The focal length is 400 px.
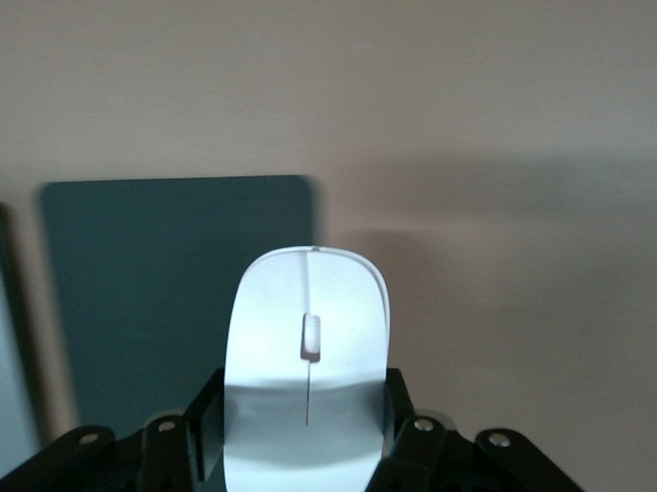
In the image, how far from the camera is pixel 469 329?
0.223 m

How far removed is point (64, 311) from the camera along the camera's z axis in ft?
0.773

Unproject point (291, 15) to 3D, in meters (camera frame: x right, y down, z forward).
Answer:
(-0.020, -0.117, 0.196)

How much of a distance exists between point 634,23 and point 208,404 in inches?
9.83

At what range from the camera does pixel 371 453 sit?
13.5 cm

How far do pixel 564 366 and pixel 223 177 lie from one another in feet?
0.715

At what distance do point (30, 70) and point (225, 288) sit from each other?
0.506ft

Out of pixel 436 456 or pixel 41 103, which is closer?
pixel 436 456

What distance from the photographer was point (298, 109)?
0.672 feet

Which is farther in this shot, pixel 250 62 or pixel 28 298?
pixel 28 298

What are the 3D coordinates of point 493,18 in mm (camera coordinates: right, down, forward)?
(78, -112, 191)

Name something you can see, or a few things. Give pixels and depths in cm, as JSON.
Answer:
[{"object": "mouse", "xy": [308, 359], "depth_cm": 13.3}]

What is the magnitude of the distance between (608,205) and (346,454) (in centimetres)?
18.2

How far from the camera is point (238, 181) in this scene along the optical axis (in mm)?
214

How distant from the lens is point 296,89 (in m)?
0.203

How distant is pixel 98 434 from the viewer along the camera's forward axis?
107 millimetres

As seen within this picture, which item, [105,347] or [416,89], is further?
[105,347]

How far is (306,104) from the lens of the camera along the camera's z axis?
0.670 feet
